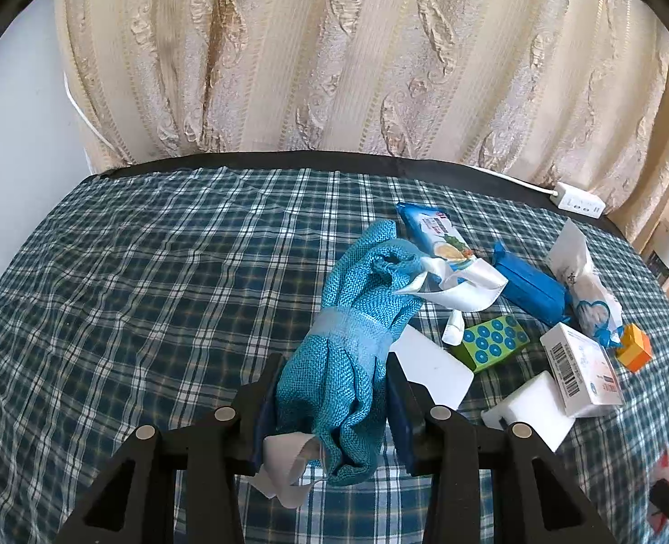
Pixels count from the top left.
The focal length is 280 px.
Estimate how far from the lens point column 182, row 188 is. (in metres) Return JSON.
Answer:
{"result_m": 0.307}
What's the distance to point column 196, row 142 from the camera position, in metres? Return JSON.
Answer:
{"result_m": 0.360}
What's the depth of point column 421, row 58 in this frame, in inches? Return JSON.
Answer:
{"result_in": 11.1}
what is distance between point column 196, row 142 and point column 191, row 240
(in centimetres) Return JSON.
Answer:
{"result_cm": 22.3}
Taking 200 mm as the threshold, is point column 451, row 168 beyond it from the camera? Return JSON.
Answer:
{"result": true}
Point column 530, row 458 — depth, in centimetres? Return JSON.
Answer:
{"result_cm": 4.6}
